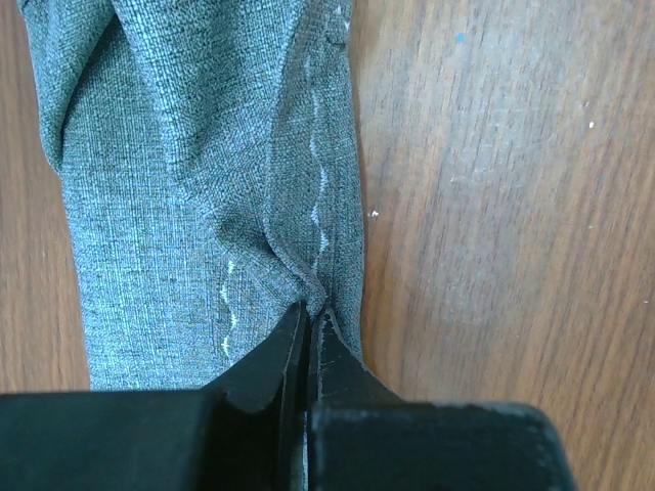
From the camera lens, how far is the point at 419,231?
14.8 centimetres

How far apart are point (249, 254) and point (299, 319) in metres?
0.030

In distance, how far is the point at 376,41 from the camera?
136 mm

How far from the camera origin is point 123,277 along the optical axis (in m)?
0.154

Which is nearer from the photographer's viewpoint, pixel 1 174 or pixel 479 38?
pixel 479 38

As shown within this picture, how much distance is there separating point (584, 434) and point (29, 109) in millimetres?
256

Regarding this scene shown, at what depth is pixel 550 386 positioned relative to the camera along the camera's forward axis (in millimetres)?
154

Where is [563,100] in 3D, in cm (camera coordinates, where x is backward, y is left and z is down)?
(-13.2, -7.7, -5.0)

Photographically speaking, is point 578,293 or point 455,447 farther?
point 578,293

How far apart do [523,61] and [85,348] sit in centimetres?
21.1

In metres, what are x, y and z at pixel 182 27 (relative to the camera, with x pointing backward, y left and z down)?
(-0.119, 0.046, -0.067)

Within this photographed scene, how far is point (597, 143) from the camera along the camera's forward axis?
0.134m

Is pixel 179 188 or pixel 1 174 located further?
pixel 1 174

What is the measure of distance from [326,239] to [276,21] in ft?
0.238

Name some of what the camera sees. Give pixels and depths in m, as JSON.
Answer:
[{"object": "napkin", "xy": [185, 184], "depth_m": 0.136}]

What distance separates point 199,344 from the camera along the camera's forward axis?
0.159 m

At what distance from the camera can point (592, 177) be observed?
136 millimetres

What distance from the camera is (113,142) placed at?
0.469ft
